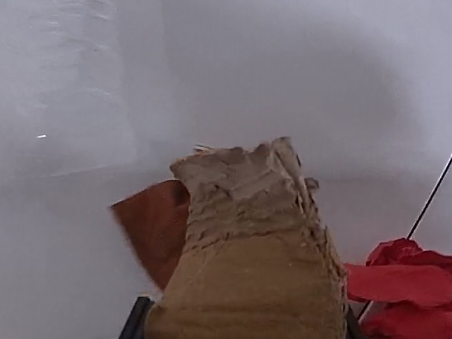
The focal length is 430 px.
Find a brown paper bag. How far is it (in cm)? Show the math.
Pixel: (245, 330)
Edge pixels: (147, 322), (345, 324)
Apparent size = sqrt((345 - 147)^2 + (324 - 322)^2) = 198 px
Actual size ≈ 4.6 cm
Depth = focal length * actual size / apparent size = 430 * 4.6 / 198 = 10.0 cm
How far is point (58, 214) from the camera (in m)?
0.194
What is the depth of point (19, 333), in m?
0.168
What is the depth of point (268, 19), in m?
0.258
